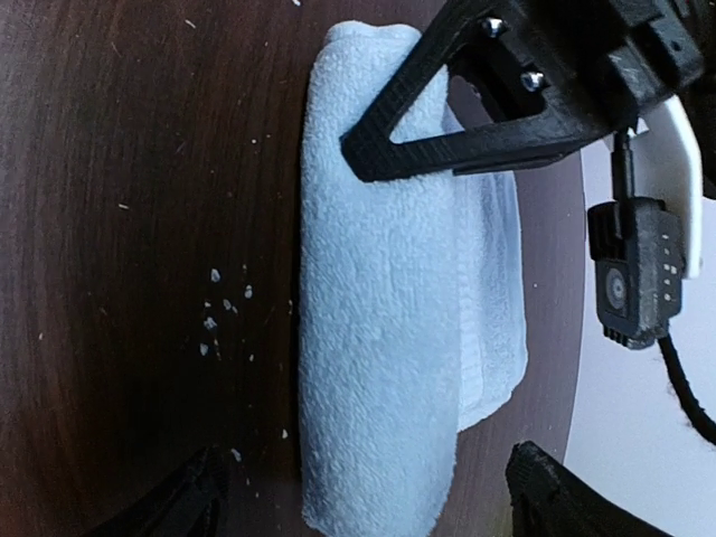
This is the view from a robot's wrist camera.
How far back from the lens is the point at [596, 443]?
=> roughly 506mm
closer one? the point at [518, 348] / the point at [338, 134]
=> the point at [338, 134]
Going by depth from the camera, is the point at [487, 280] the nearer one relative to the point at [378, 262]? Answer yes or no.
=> no
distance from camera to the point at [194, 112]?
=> roughly 104mm
